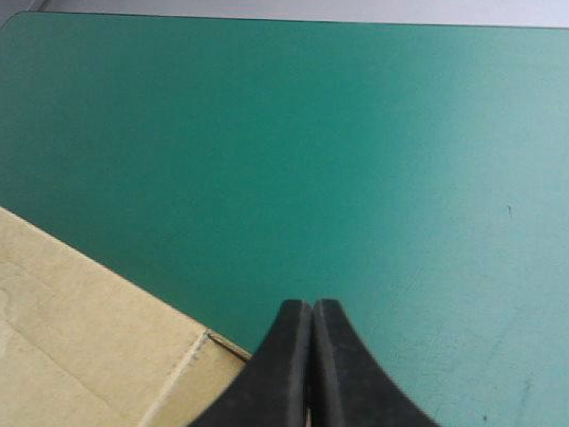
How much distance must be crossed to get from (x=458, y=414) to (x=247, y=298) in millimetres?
204

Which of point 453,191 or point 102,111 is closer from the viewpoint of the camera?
point 453,191

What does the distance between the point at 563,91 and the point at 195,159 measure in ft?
1.25

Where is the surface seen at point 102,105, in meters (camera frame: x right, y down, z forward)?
(-0.237, -0.142, 0.694)

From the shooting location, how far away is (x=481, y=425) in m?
0.38

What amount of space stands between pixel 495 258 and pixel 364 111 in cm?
20.8

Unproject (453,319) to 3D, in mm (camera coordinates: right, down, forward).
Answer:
(135, 85, 416)

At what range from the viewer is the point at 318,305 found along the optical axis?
0.378 feet

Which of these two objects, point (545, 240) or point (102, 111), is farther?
point (102, 111)

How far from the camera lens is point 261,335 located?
18.31 inches

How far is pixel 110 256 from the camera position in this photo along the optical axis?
56.6 cm

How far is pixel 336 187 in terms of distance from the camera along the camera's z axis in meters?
0.51

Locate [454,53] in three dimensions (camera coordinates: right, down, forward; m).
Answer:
(0.180, -0.169, 0.544)

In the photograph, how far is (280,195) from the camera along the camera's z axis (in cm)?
53.1

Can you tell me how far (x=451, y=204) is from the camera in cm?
46.4

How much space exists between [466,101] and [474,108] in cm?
1.2

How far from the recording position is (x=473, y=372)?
0.39 metres

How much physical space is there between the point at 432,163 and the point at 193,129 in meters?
0.28

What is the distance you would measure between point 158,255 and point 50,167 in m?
0.23

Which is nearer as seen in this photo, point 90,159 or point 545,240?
point 545,240

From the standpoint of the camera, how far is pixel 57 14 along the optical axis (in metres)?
0.84
